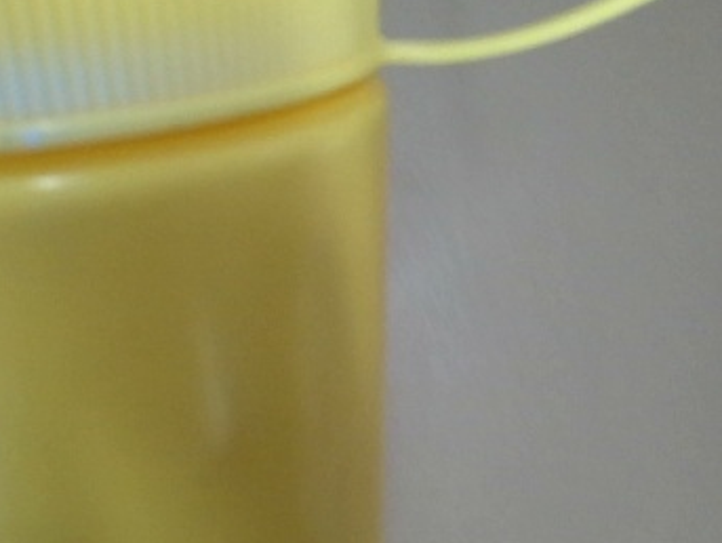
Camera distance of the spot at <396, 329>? Around 28.6 centimeters
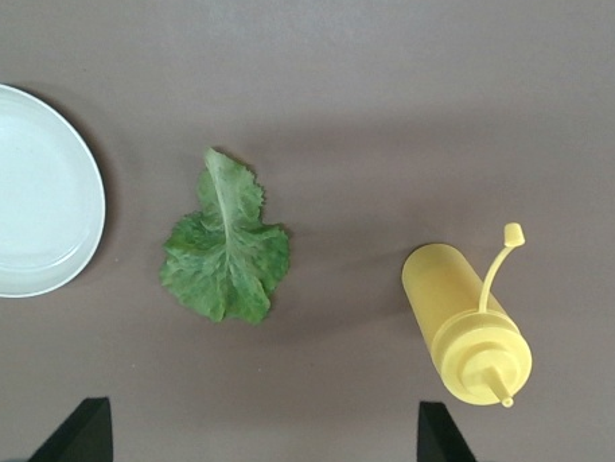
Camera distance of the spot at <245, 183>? Around 46.7 centimeters
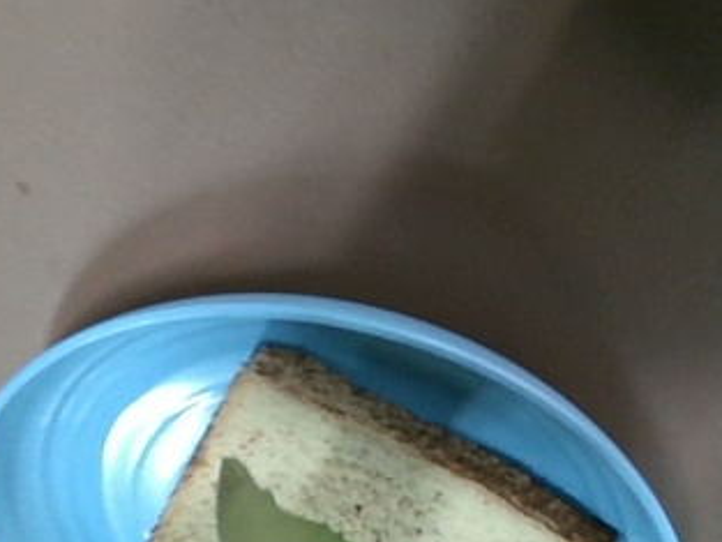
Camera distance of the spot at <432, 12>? Around 17.6 centimeters
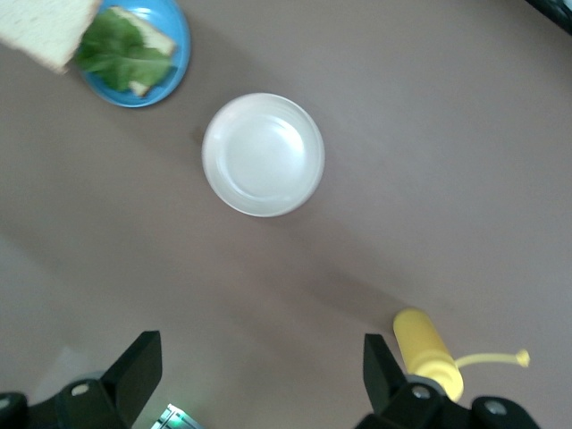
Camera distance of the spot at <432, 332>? Around 51.9 centimeters
